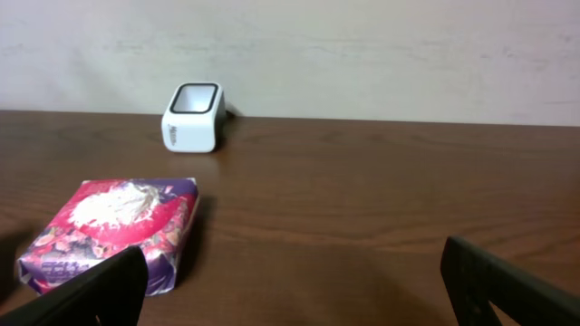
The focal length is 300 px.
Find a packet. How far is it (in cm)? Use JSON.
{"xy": [114, 225], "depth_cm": 26.0}
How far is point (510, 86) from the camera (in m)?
0.538
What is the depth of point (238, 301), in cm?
26.3
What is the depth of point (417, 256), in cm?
30.2
